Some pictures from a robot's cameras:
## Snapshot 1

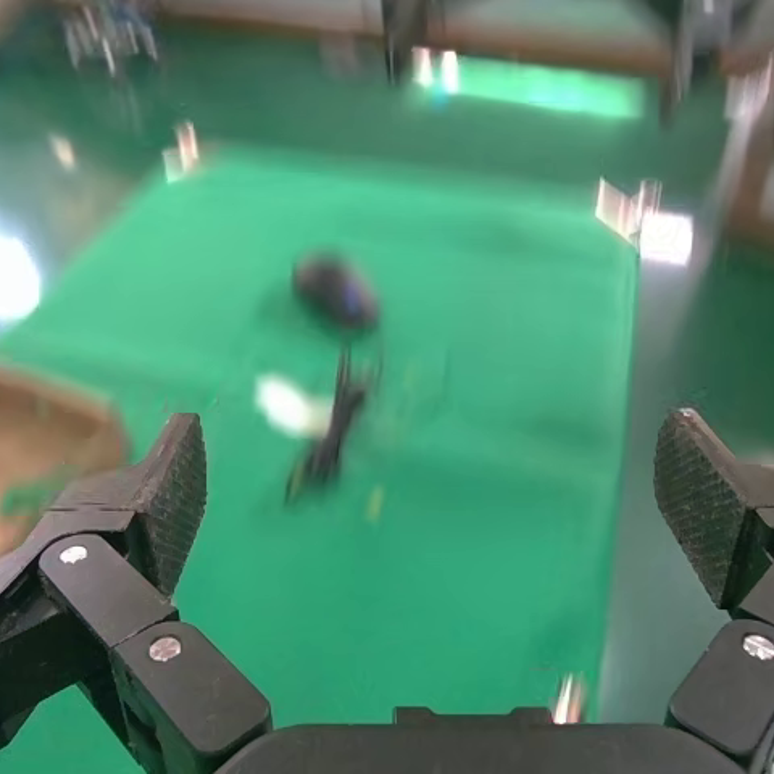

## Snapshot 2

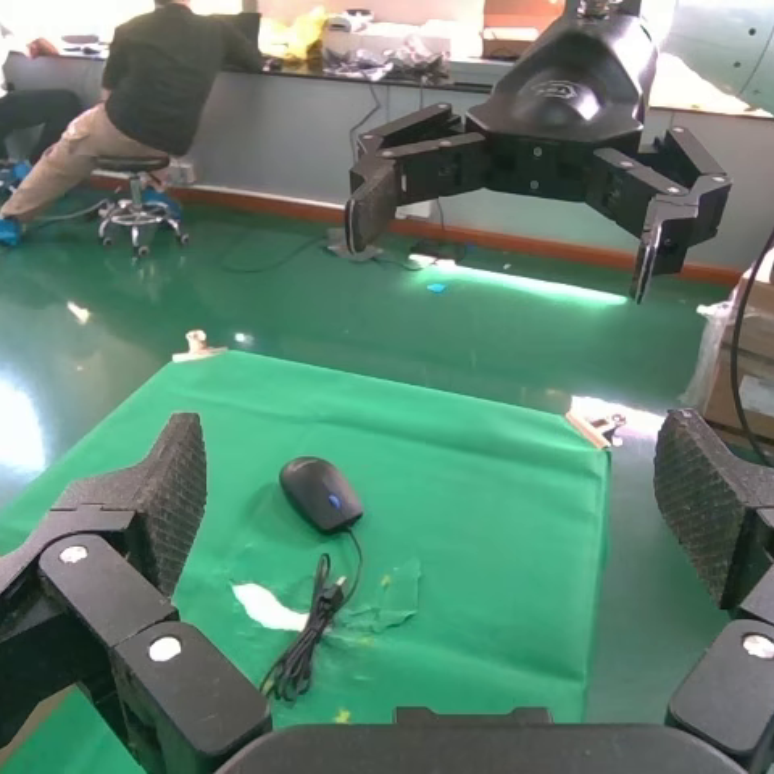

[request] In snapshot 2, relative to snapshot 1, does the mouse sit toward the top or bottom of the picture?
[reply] bottom
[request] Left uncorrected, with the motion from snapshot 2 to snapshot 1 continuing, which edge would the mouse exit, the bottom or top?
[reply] top
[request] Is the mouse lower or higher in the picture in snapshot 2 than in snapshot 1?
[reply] lower
